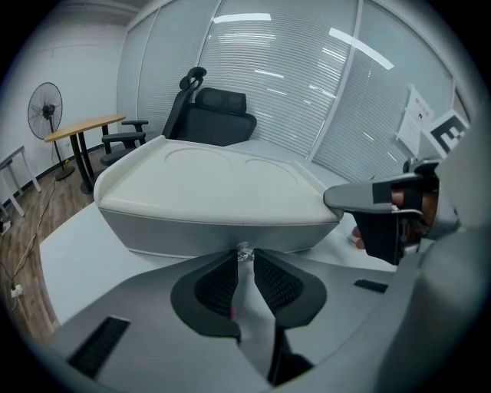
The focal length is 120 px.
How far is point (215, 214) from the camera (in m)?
0.08
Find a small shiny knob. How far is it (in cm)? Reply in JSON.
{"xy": [244, 250], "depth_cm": 10.5}
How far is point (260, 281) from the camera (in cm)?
9.0
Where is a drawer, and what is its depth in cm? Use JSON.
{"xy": [177, 233], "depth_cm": 7.6}
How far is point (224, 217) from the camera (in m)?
0.09
